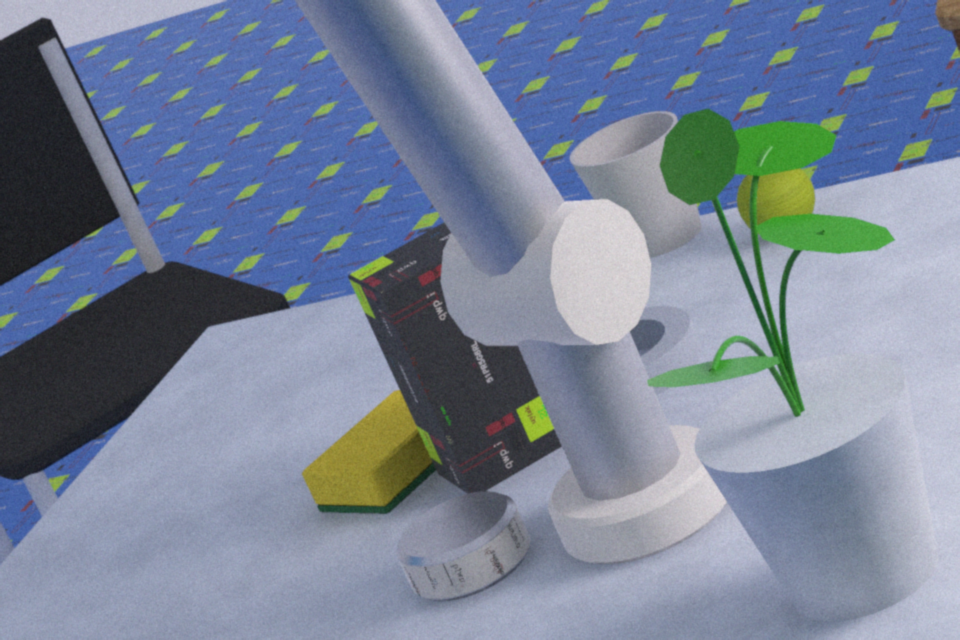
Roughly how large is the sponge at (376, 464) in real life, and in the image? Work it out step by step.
Actual size ≈ 9.3 cm
Opposite edges: (323, 511), (417, 429)
Size in pixels = √((417 − 323)² + (511 − 429)²) = 125 px
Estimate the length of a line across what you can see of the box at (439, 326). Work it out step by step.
Actual size ≈ 17.8 cm
Opposite edges: (402, 245), (508, 476)
Size in pixels = √((508 − 402)² + (476 − 245)²) = 254 px
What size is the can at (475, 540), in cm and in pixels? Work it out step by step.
Actual size ≈ 8.4 cm
Opposite edges: (405, 573), (521, 519)
Size in pixels = √((521 − 405)² + (573 − 519)²) = 128 px
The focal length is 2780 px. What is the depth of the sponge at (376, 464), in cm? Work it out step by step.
Depth = focal length × actual size / size in pixels = 2780 × 9.3 / 125 = 206.8 cm
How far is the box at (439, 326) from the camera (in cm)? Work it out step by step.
Depth = focal length × actual size / size in pixels = 2780 × 17.8 / 254 = 194.8 cm
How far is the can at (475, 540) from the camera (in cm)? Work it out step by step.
Depth = focal length × actual size / size in pixels = 2780 × 8.4 / 128 = 182.4 cm
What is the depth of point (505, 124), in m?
1.671
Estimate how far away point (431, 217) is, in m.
5.153
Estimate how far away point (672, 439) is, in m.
1.775
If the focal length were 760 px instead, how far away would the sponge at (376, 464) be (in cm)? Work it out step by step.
Depth = focal length × actual size / size in pixels = 760 × 9.3 / 125 = 56.5 cm
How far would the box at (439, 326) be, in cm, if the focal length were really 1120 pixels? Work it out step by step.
Depth = focal length × actual size / size in pixels = 1120 × 17.8 / 254 = 78.5 cm
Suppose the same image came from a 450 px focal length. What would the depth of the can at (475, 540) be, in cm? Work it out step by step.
Depth = focal length × actual size / size in pixels = 450 × 8.4 / 128 = 29.5 cm
